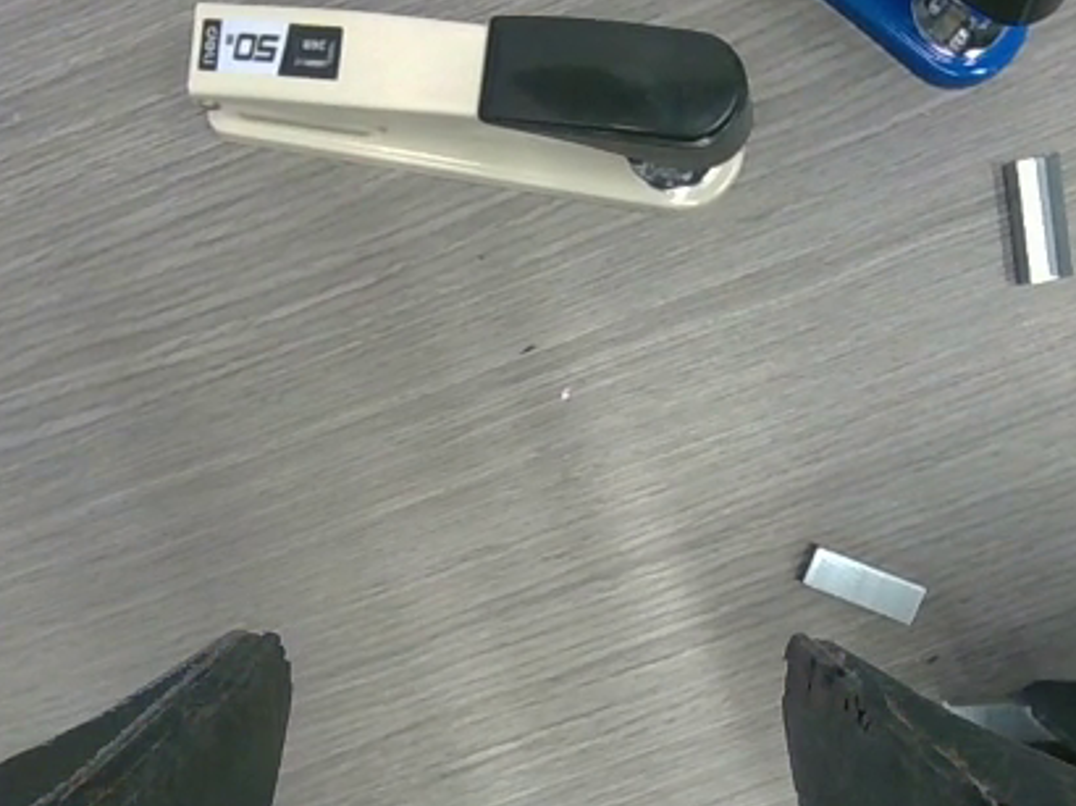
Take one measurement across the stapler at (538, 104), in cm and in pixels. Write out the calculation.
Real size ~ 14.5 cm
Opposite edges: (189, 63), (749, 129)
Size in the image = sqrt((749 - 189)**2 + (129 - 63)**2) = 564 px
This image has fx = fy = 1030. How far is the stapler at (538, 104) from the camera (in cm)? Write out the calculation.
Distance = focal length * real size / size in the image = 1030 * 14.5 / 564 = 26.5 cm
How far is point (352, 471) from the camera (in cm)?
31.3
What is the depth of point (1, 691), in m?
0.323
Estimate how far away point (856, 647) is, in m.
0.320
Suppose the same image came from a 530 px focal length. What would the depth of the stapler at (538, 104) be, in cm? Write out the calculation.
Distance = focal length * real size / size in the image = 530 * 14.5 / 564 = 13.6 cm
